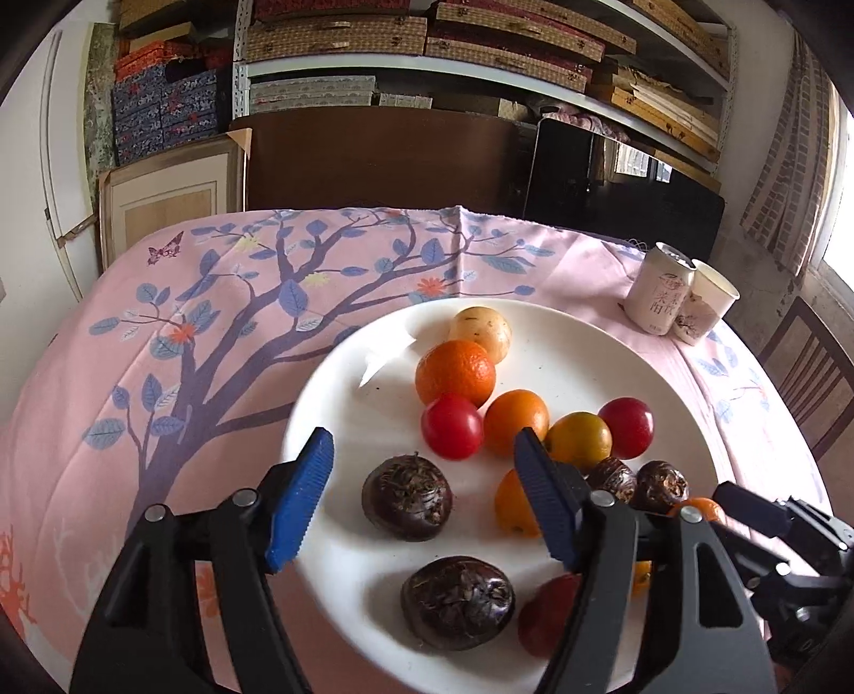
The breadth of the small red tomato located at [452, 425] is about 3 centimeters.
Weighing the white oval plate located at [354, 567] against the paper cup located at [698, 314] for camera distance, the nearer is the white oval plate.
Along the camera's viewing axis, the small red tomato located at [452, 425] is 16 centimeters out.
